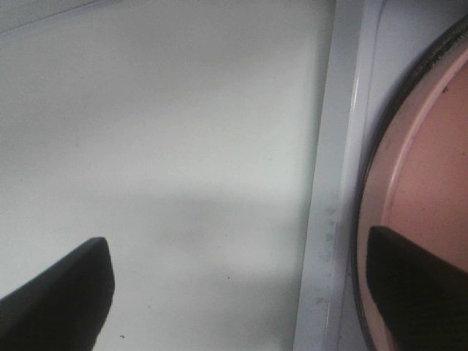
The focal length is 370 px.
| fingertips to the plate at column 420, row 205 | 3.8 inches |
